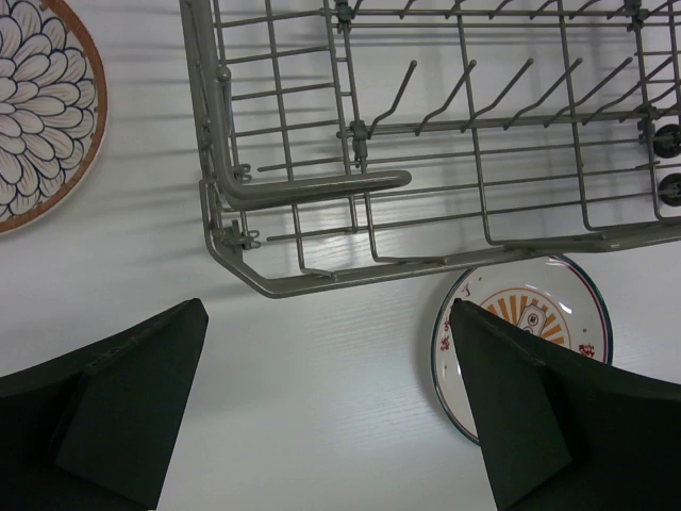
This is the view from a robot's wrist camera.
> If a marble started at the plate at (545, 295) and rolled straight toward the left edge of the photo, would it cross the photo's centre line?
Yes
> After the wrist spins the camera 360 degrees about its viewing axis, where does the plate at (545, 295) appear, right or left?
Right
